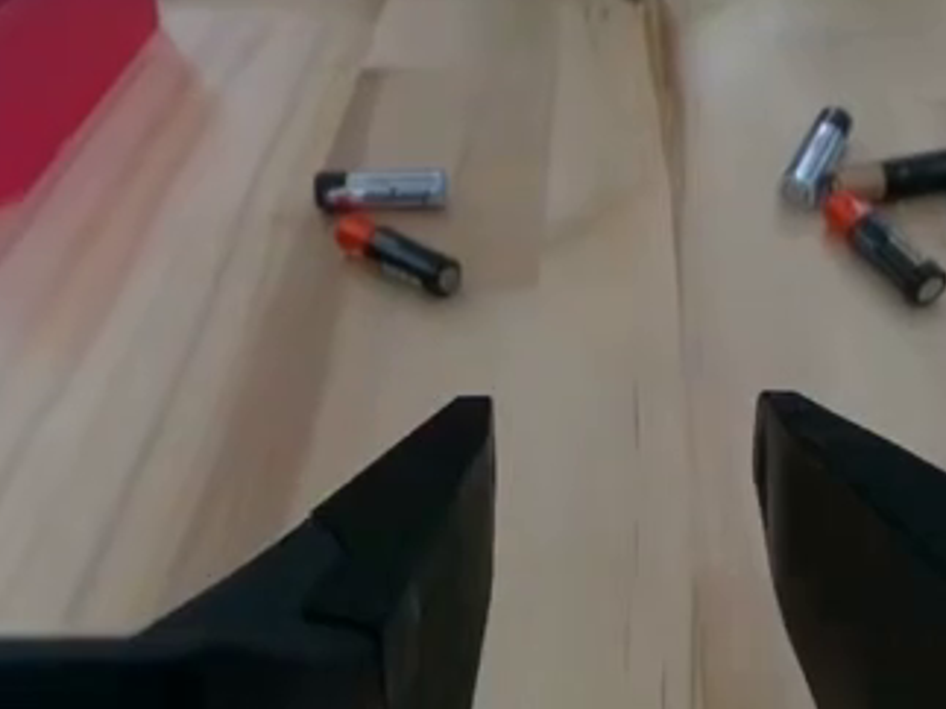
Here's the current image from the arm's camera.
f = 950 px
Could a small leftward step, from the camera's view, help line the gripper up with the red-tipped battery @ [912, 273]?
No.
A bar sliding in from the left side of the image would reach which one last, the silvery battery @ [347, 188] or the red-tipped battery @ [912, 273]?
The red-tipped battery.
